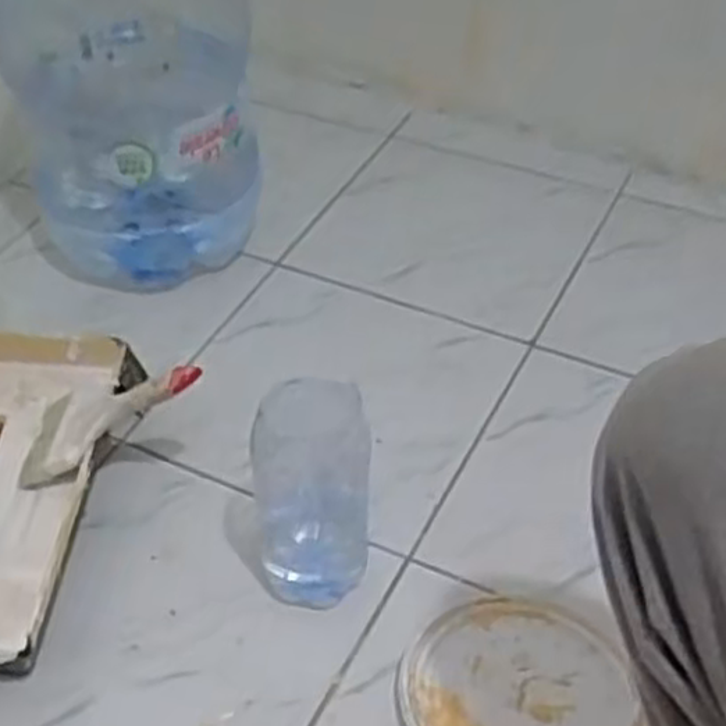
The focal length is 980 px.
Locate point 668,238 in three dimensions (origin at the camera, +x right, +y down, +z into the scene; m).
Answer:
(0.332, -0.132, 1.117)

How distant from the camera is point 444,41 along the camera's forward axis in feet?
3.713

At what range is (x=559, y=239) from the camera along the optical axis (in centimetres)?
110.7

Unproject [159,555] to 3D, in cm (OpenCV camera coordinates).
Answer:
(-17.3, 16.3, 81.0)

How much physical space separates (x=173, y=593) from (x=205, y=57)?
577 millimetres

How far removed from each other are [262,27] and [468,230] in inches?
12.62

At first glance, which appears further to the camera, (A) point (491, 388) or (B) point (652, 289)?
(B) point (652, 289)

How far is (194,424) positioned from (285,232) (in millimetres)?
283

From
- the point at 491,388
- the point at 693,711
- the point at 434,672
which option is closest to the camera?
the point at 693,711

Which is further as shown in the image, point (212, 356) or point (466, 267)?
point (466, 267)

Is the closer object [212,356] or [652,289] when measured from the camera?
[212,356]

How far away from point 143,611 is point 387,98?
30.18 inches

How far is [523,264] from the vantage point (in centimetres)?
108.1

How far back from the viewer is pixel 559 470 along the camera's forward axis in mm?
871

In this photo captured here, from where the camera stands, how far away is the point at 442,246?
110.3cm

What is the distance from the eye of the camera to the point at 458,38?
1123mm

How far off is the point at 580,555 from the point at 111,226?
0.553 meters

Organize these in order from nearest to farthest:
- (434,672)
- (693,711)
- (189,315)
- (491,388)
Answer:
(693,711) → (434,672) → (491,388) → (189,315)

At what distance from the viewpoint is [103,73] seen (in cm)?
106.6

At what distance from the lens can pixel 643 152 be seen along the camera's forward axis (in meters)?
1.167

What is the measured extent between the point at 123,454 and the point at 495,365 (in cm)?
36.8

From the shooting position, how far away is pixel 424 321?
1019 mm

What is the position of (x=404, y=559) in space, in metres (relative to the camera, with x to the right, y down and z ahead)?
(0.033, 0.163, 0.799)
